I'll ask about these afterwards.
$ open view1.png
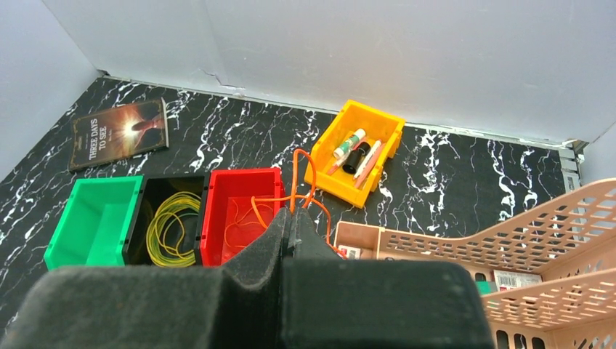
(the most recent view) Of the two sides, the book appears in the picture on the left.
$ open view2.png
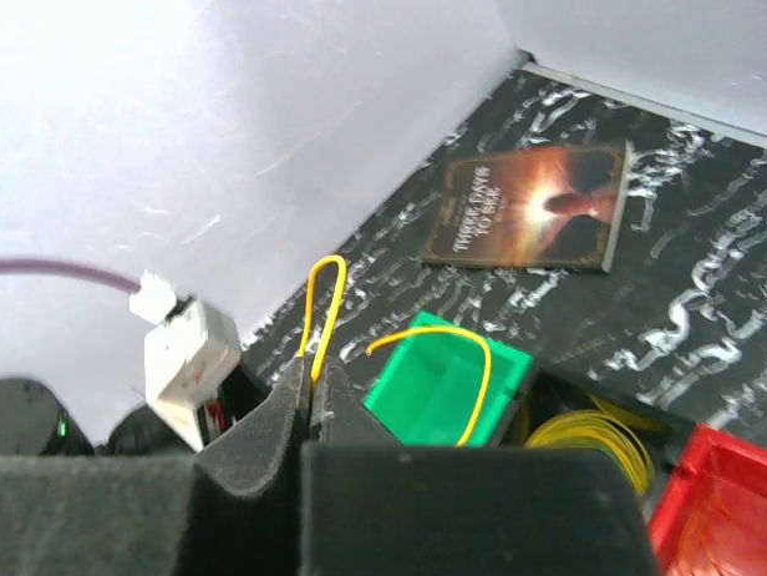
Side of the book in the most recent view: right.
